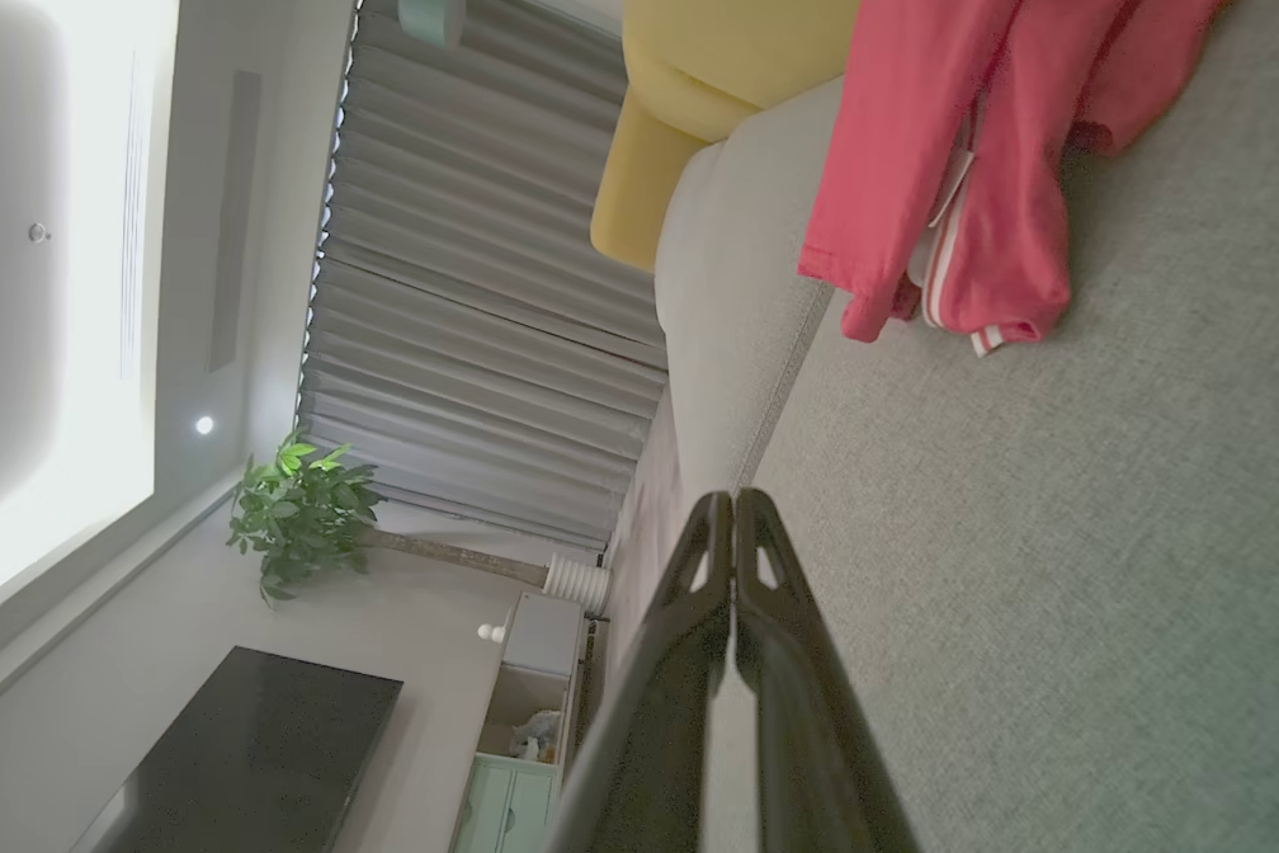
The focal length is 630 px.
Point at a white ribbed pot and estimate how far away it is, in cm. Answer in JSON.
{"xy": [575, 579], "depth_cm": 346.9}
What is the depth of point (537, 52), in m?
3.06
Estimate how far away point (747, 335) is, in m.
0.65
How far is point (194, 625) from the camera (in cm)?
267.4
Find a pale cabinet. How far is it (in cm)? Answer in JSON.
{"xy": [537, 663], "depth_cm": 278.9}
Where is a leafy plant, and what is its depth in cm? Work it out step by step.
Position in the image: (295, 510)
Edge pixels: (282, 599), (319, 451)
Span in the image = sqrt((319 - 282)^2 + (599 - 451)^2) = 153 px
True span: about 75.0 cm
Depth = focal length * true span / span in the image = 630 * 75.0 / 153 = 308.8 cm
